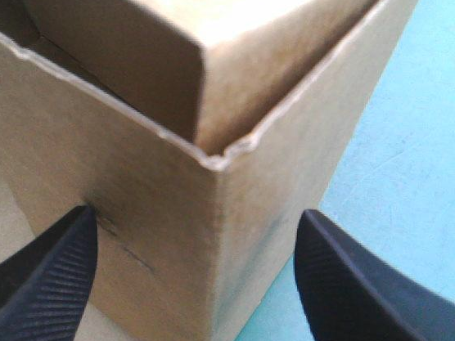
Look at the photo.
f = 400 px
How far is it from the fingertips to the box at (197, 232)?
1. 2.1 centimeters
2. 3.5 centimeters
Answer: 2
